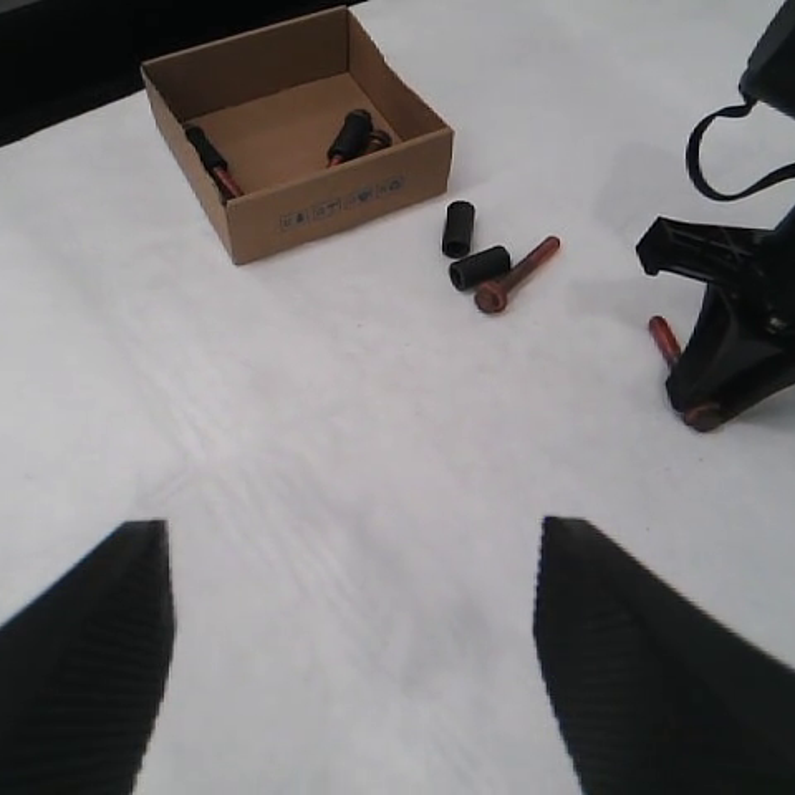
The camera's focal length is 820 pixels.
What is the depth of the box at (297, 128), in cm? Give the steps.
Physical span ≈ 16.0 cm
Endpoints: (181, 168), (412, 89)
Span in pixels = √((412 - 181)² + (168 - 89)²) = 244 px
Distance = focal length × physical span / span in pixels = 820 × 16.0 / 244 = 53.8 cm
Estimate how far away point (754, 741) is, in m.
0.065
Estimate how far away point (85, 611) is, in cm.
8.9
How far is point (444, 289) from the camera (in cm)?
49.6
